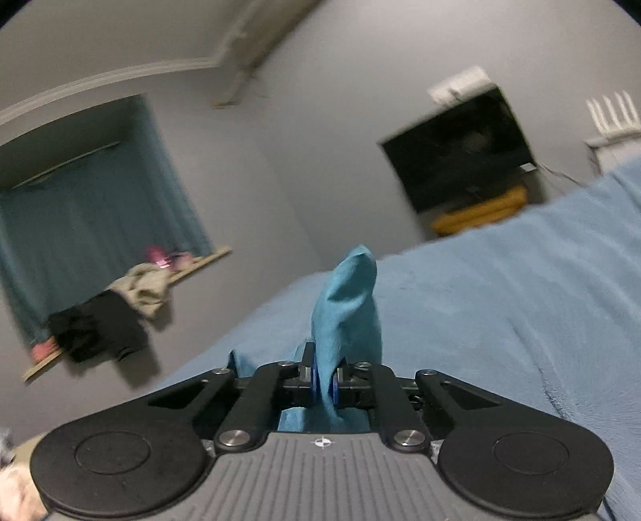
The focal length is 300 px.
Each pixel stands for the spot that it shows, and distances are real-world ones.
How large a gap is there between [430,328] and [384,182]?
5.709 feet

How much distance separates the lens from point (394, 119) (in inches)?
66.93

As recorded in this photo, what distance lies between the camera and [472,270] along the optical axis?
50.0 centimetres

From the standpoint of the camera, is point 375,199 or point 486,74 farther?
point 375,199

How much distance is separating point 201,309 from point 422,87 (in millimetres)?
2032

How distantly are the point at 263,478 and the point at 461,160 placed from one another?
1.735 metres

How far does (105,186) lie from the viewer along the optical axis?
167.5 cm

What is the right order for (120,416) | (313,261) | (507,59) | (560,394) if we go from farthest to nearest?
(313,261)
(507,59)
(560,394)
(120,416)

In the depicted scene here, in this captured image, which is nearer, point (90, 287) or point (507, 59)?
point (507, 59)

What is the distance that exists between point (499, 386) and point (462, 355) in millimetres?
75

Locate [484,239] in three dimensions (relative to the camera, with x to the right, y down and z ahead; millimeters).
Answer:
(354, -90, 598)

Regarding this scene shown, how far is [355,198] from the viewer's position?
2170 millimetres

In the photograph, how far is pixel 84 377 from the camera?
4.210ft

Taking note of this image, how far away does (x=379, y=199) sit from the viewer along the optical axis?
2.049 metres

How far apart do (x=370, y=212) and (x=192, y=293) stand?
1389mm

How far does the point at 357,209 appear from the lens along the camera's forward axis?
219.8 cm

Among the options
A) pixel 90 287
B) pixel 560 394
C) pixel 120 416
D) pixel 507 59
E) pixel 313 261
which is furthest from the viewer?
pixel 313 261

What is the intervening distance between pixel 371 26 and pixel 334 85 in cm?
54.2

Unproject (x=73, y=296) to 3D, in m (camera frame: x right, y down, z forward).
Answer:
(-1.663, 0.109, 1.432)

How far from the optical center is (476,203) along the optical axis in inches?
58.67

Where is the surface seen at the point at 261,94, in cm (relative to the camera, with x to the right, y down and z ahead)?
(-57.9, -163.3, 222.1)

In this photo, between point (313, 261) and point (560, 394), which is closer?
point (560, 394)

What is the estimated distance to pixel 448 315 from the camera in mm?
415
